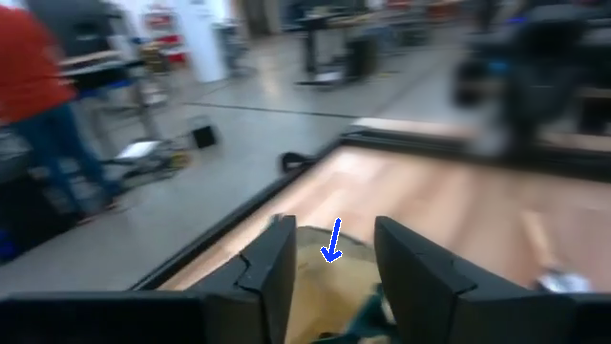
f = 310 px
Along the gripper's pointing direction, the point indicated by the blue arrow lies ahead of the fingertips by 0.126 m.
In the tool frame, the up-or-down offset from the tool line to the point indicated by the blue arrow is 0.102 m down.
